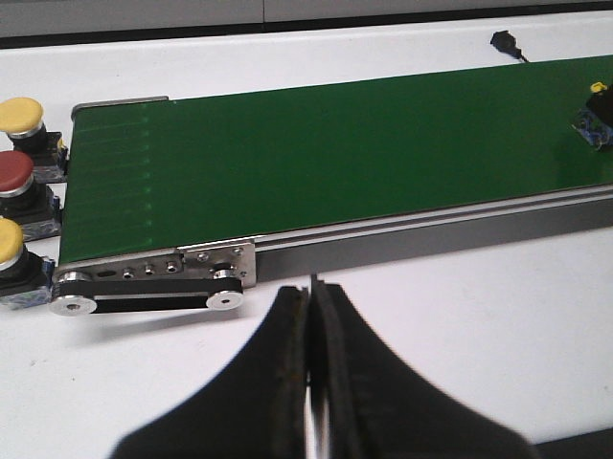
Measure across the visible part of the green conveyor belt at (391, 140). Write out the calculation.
Real span ≈ 42.0 cm
Endpoints: (68, 186), (574, 115)
Span in pixels = √((574 − 68)² + (186 − 115)²) = 511 px
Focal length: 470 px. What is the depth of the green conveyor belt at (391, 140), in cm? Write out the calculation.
Distance from the camera = focal length × real span ÷ span in pixels = 470 × 42.0 ÷ 511 = 38.6 cm
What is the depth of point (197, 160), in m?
0.37
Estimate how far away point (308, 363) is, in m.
0.11
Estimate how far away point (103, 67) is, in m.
0.53
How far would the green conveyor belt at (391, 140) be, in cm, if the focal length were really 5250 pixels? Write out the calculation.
Distance from the camera = focal length × real span ÷ span in pixels = 5250 × 42.0 ÷ 511 = 431.5 cm
